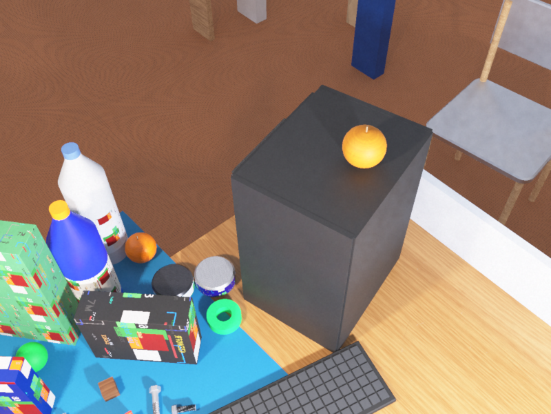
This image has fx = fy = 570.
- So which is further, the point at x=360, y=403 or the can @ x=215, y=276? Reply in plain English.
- The can @ x=215, y=276, by depth.
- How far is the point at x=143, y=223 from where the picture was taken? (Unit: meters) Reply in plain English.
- It's 2.495 meters away.
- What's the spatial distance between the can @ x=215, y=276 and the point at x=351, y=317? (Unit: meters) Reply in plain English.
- Just about 0.295 meters.
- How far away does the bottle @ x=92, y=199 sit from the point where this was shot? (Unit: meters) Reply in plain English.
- That's 1.083 meters.
